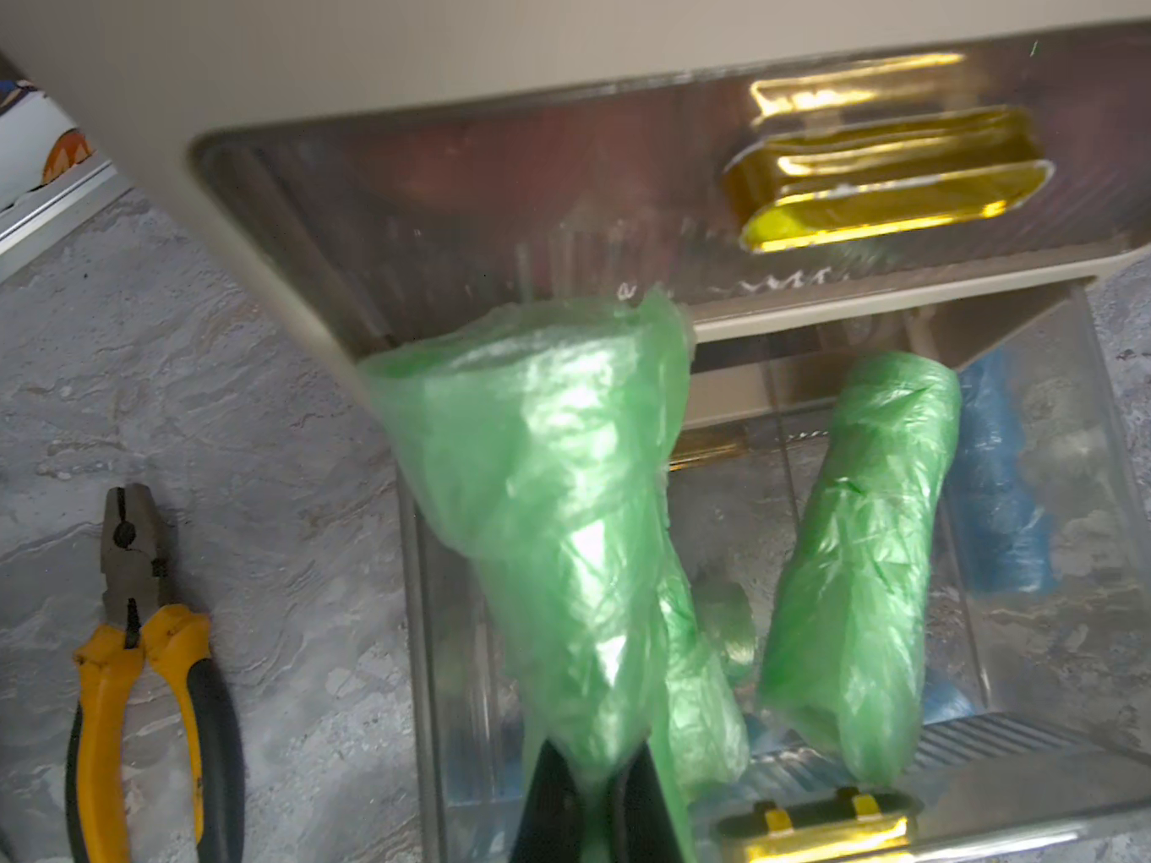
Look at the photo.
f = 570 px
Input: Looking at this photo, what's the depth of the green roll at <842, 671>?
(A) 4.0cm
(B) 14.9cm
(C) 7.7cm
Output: B
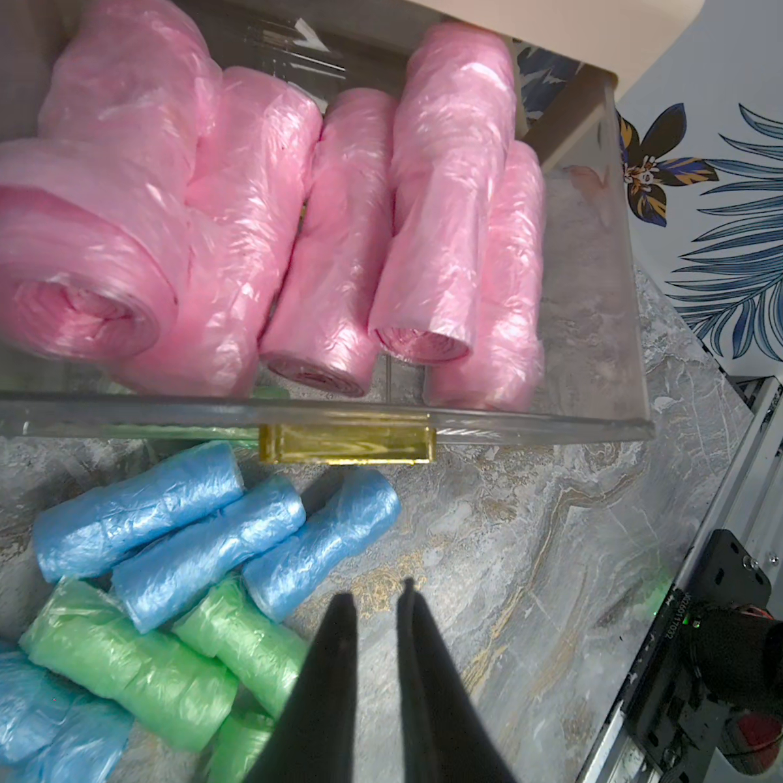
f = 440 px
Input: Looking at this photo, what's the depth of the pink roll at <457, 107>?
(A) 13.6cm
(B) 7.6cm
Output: A
